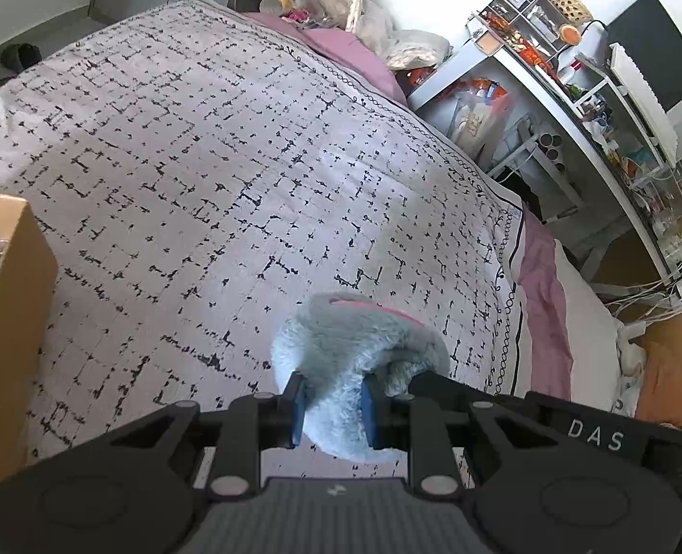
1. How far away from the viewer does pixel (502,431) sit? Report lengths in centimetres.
Estimated at 8 cm.
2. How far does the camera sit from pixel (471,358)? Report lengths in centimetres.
The depth is 38 cm.
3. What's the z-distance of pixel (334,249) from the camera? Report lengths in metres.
Looks like 0.34 m.
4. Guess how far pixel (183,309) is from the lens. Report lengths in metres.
Roughly 0.25 m from the viewpoint.
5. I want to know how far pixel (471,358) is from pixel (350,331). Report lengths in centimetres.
It comes to 28 cm.
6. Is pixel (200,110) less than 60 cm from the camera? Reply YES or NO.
YES
